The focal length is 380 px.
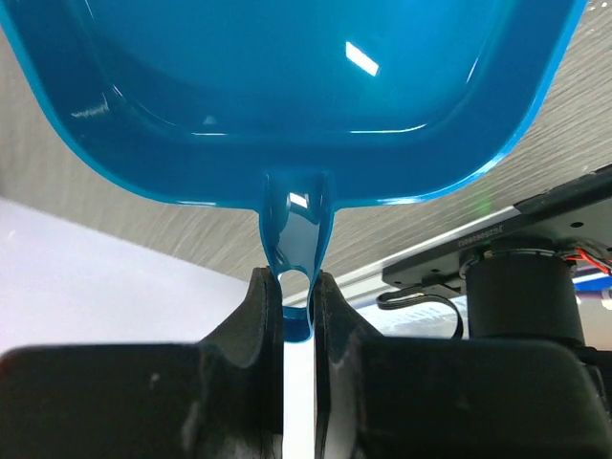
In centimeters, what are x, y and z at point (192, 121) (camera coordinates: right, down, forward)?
(-3.5, -3.4, 11.4)

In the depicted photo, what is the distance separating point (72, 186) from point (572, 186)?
1.059ft

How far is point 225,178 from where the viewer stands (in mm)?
107

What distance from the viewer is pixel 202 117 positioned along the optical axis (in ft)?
0.375

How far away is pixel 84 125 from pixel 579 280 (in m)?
0.332

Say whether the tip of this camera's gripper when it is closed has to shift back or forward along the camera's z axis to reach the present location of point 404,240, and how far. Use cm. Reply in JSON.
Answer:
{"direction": "forward", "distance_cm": 12.5}

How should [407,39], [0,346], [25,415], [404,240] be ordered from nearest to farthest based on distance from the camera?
1. [25,415]
2. [407,39]
3. [404,240]
4. [0,346]

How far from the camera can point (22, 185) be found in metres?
0.284

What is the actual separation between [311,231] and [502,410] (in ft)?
0.278

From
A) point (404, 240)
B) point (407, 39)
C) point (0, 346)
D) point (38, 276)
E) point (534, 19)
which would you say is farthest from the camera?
point (38, 276)

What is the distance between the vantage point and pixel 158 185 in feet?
0.328

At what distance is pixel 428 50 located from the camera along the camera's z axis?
0.340ft

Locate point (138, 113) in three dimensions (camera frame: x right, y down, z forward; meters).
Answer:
(-0.049, -0.034, 0.108)

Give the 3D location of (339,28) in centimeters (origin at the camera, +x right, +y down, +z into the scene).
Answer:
(0.9, -5.7, 10.5)

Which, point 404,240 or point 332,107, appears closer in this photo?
point 332,107

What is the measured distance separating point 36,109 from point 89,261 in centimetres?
22.3

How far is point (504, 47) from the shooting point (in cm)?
8.9

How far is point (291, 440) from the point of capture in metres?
0.439

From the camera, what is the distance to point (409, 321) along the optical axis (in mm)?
411

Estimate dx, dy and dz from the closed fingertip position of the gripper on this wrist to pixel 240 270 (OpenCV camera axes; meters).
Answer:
(-0.062, 0.020, 0.224)

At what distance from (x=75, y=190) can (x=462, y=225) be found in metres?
0.278

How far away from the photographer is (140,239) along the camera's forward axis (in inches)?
13.58

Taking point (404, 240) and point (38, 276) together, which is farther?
point (38, 276)

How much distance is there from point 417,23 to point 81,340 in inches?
15.63

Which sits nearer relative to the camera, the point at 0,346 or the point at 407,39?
the point at 407,39

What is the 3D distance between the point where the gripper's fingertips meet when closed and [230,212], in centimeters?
14.0

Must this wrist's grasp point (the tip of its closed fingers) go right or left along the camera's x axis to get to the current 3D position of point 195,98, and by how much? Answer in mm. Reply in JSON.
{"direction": "left", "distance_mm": 30}
